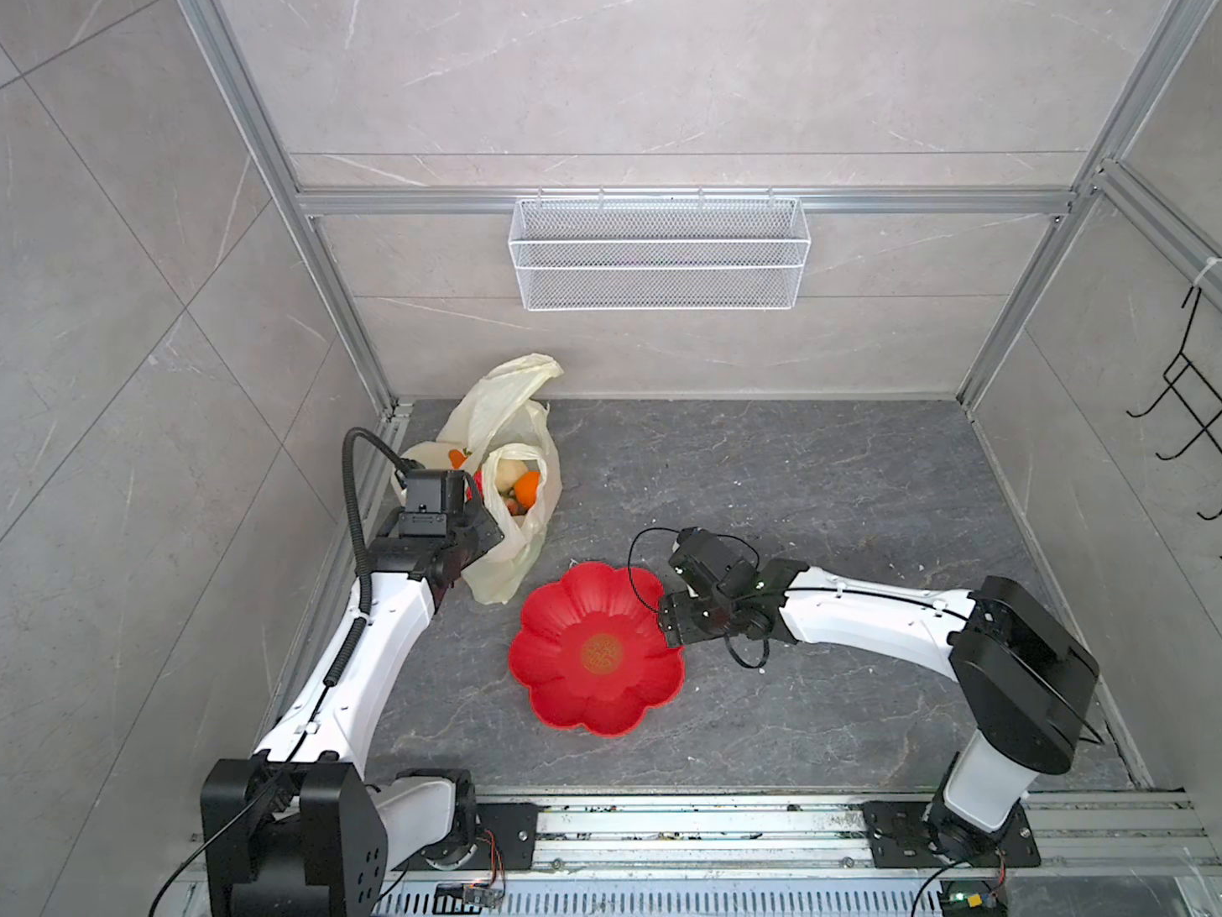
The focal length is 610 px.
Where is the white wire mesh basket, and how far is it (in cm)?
(557, 260), 89.9 cm
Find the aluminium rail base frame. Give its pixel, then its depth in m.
(791, 860), 0.743 m
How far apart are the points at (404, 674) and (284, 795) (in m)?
0.47
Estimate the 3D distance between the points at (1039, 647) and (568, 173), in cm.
83.4
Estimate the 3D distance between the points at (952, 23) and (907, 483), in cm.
68.5
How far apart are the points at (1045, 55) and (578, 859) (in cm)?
118.3
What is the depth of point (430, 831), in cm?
60.3
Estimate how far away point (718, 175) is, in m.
0.92
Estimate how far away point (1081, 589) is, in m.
0.98
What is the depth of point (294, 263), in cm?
97.8
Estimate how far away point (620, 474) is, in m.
1.12
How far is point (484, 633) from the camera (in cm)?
92.6
